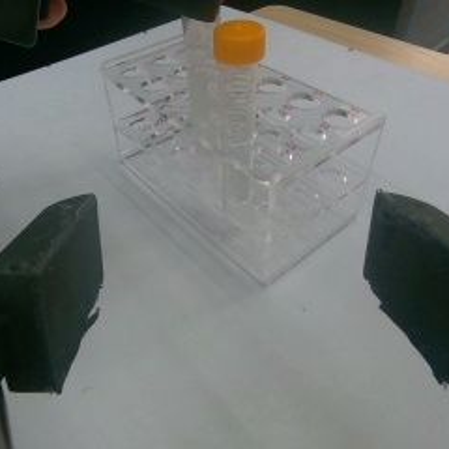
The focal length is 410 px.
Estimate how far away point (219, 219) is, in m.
0.258
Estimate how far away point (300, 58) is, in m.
0.412
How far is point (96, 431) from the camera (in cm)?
17.3
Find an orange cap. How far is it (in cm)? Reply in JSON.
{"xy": [240, 34], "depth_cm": 15.8}
